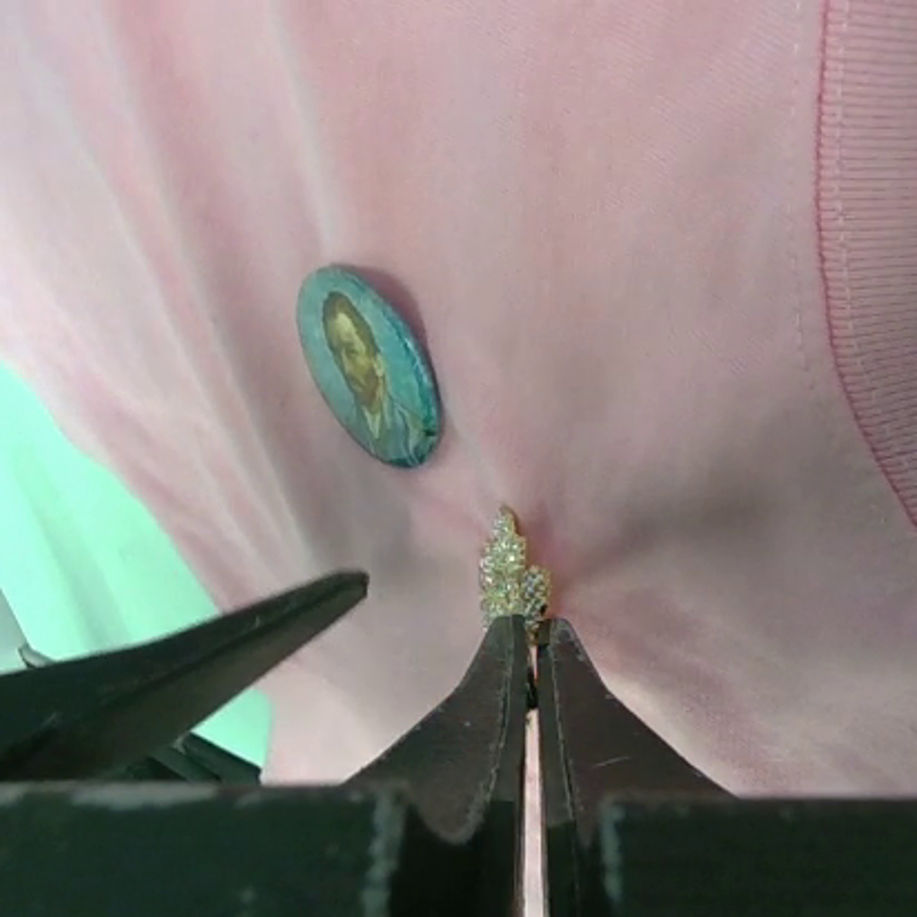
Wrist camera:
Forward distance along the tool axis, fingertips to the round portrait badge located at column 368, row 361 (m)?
0.05 m
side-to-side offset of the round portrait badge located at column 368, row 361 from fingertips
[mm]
left 34 mm
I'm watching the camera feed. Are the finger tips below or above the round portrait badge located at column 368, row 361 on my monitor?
below
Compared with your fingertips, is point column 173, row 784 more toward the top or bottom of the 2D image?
bottom
